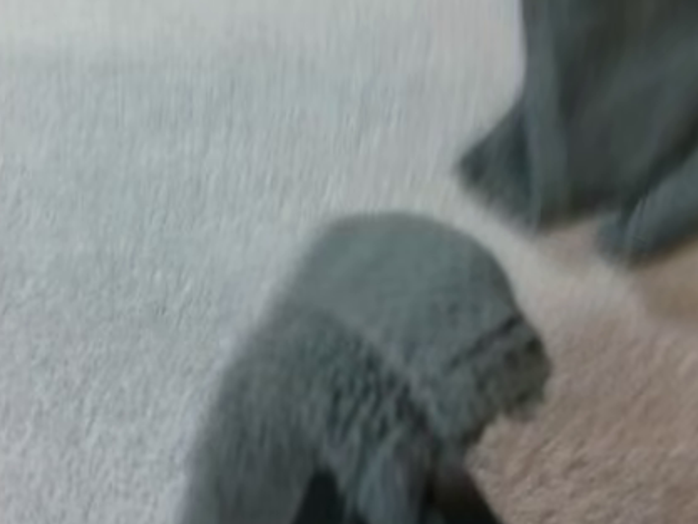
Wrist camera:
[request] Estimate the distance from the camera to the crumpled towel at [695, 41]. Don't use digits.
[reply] Three hundred sixty-three millimetres.
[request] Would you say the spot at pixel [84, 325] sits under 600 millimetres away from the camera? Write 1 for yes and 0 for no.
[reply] 1
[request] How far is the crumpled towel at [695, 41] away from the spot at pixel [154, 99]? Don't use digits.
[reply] Two hundred twenty-seven millimetres.
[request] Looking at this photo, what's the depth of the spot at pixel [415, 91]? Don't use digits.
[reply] Four hundred twenty-two millimetres.
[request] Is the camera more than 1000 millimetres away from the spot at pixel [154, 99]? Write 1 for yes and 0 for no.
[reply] 0
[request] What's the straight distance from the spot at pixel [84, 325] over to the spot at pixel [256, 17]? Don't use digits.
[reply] One hundred fifty-six millimetres.
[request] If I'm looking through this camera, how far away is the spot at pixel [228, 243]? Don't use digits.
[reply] Four hundred sixteen millimetres.
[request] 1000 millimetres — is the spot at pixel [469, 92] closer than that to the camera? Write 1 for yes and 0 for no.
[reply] 1
